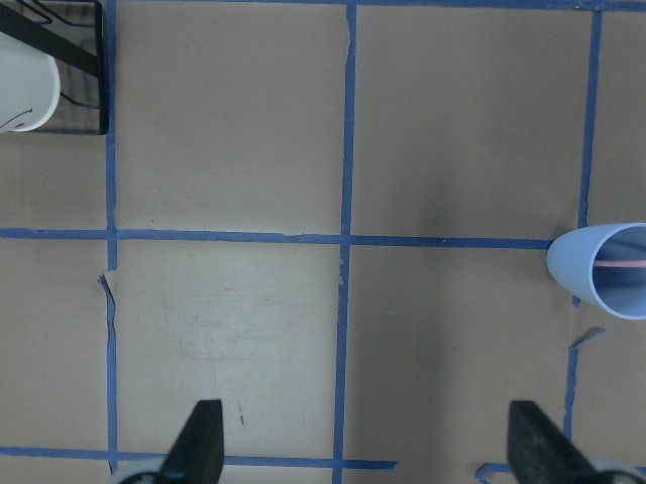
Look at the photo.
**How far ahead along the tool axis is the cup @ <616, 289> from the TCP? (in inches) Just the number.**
11.2

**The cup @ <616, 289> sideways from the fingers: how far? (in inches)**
10.3 to the right

